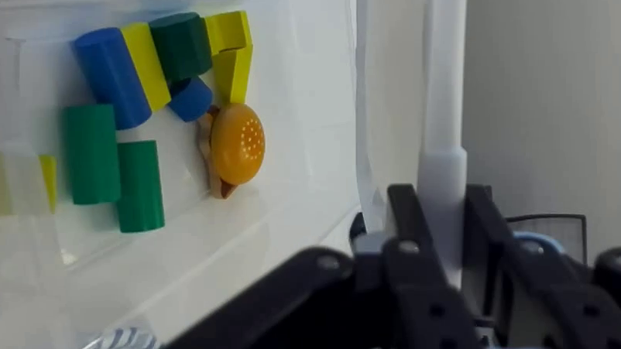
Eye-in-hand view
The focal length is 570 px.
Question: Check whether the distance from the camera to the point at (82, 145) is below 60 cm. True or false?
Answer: True.

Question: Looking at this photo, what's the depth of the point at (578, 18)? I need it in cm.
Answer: 219.5 cm, roughly.

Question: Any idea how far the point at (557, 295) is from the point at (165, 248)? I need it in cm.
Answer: Just about 37.0 cm.

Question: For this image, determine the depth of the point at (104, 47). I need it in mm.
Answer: The point at (104, 47) sits about 366 mm away.

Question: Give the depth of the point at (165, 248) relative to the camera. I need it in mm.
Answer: The camera is 436 mm from the point at (165, 248).

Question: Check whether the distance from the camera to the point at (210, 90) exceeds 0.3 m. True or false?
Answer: True.

